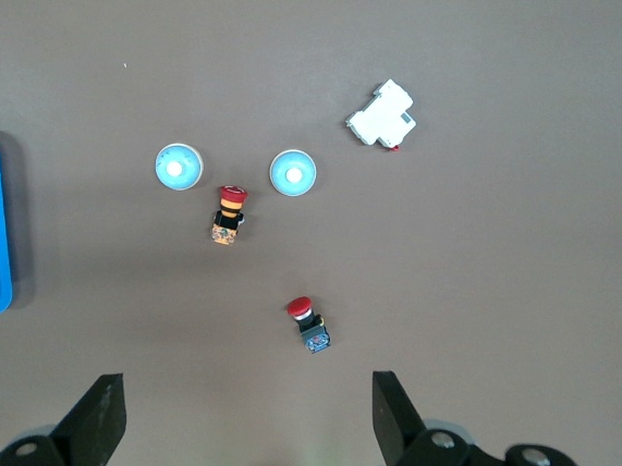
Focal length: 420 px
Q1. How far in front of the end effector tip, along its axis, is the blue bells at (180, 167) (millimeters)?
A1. 401 millimeters

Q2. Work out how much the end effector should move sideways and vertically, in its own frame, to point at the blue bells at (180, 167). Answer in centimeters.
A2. Left: 11.0 centimeters; up: 9.2 centimeters

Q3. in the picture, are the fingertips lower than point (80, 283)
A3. Yes

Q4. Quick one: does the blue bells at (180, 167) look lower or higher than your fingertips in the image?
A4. Higher

